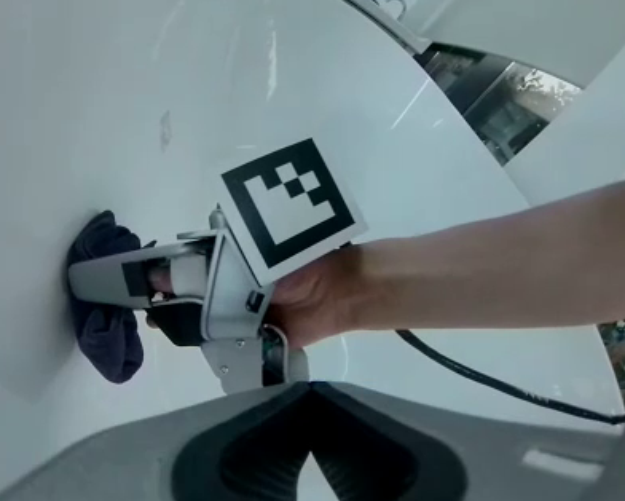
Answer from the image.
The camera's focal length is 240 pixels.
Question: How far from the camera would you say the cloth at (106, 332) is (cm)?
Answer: 12.3

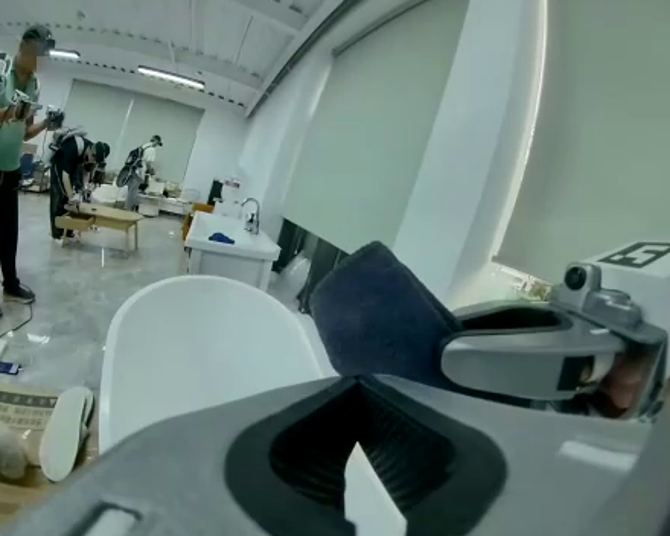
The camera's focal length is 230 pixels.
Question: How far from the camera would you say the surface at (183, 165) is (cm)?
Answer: 422.8

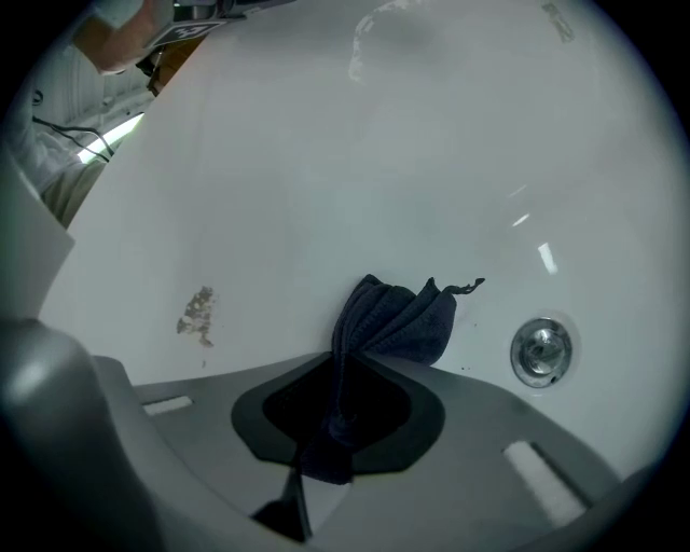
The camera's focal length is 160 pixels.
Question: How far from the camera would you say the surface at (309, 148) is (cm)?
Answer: 11.0

